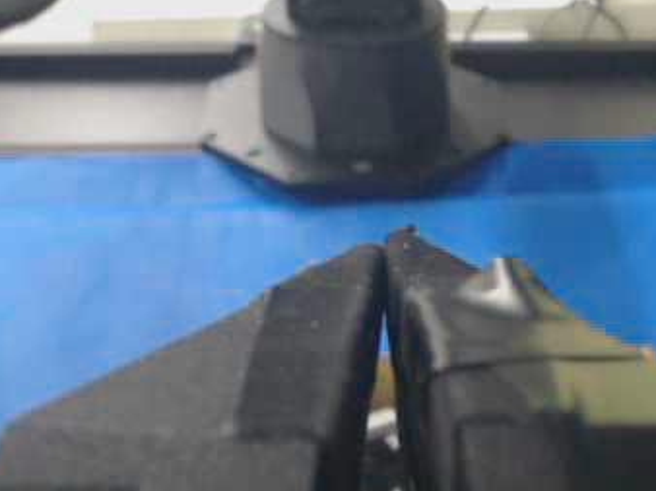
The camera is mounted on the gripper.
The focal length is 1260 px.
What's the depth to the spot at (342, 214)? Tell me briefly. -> The spot at (342, 214) sits 30 inches from the camera.
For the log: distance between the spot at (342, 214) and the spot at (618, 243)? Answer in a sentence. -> A straight line from the spot at (342, 214) to the spot at (618, 243) would be 6 inches long.
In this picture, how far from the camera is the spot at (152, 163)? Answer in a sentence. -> Relative to the camera, the spot at (152, 163) sits at a depth of 32 inches.
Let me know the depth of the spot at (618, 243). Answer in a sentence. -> The distance between the lens and the spot at (618, 243) is 29 inches.
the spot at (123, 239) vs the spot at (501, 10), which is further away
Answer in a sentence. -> Of the two, the spot at (123, 239) and the spot at (501, 10), the farther is the spot at (501, 10).
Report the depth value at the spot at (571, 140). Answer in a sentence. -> The distance from the camera to the spot at (571, 140) is 34 inches.
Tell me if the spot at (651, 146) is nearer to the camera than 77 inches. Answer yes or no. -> yes
